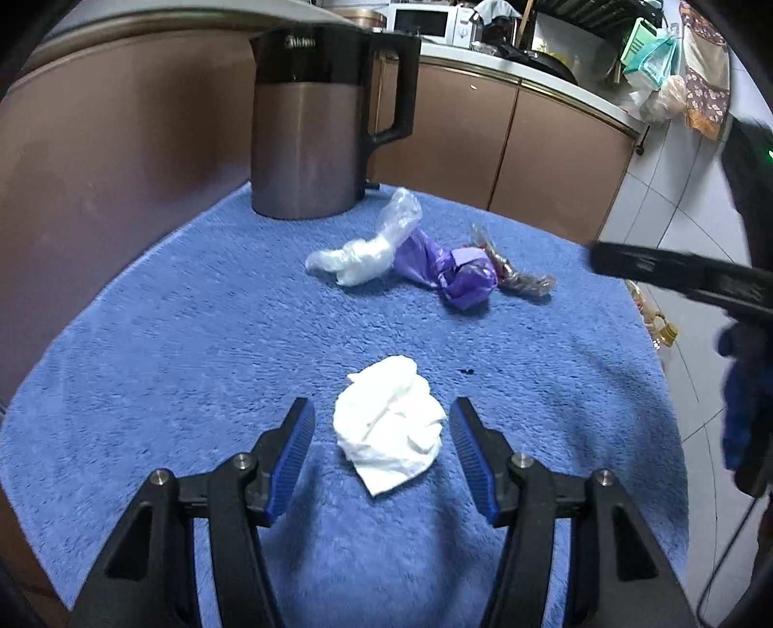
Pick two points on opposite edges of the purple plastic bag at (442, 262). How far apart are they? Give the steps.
True span ≈ 8.1 cm
Endpoints: (405, 241), (491, 291)
Span in pixels = √((491 − 405)² + (291 − 241)²) = 99 px
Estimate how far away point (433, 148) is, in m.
0.88
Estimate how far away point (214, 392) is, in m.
0.16
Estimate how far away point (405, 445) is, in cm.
13.4
